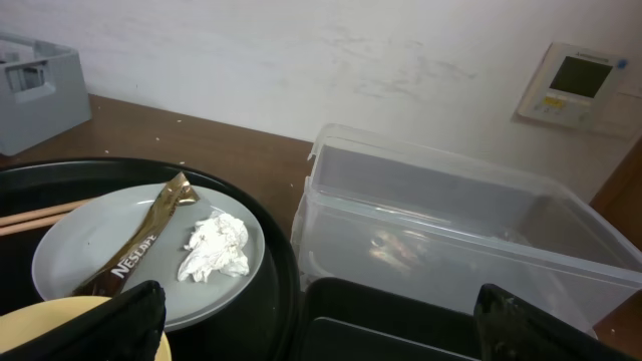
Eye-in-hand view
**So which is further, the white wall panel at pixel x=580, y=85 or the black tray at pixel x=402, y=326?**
white wall panel

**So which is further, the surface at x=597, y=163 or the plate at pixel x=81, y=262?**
surface at x=597, y=163

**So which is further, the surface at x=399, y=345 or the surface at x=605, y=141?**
surface at x=605, y=141

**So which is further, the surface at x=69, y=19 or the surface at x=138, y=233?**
surface at x=69, y=19

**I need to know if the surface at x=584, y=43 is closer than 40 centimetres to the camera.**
no

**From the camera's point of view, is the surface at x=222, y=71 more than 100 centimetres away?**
no

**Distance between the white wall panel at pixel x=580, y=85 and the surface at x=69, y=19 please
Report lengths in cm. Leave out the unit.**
87.8

